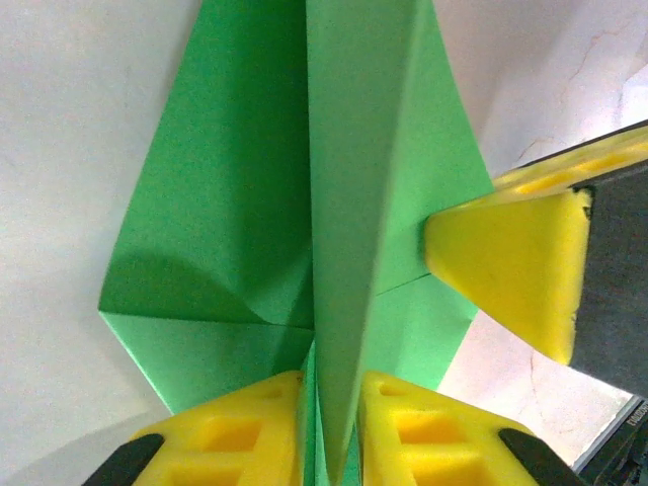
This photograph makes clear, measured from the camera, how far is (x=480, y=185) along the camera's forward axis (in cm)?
11.4

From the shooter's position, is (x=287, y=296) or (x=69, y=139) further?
(x=287, y=296)

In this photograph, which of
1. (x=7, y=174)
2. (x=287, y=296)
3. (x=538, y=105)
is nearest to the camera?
(x=7, y=174)

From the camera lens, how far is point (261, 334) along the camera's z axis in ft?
0.329

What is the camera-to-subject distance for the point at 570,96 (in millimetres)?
157

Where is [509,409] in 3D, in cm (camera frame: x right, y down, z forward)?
(9.1, 8.2, 19.4)

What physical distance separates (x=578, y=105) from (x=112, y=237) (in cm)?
17.8

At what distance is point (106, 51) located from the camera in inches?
2.60

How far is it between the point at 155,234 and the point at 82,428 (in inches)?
1.62

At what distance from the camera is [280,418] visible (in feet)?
0.226

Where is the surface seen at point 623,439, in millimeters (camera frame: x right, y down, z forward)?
(246, 163, 325)

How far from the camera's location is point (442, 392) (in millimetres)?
153

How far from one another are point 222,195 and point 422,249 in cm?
5.8

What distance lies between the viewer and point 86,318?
0.243 ft

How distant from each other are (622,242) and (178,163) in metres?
0.082

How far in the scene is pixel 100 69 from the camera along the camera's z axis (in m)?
0.066

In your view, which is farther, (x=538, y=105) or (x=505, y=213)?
(x=538, y=105)

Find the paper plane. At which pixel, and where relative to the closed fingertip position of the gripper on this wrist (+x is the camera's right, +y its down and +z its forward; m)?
(222, 201), offset (-0.024, -0.044, -0.006)
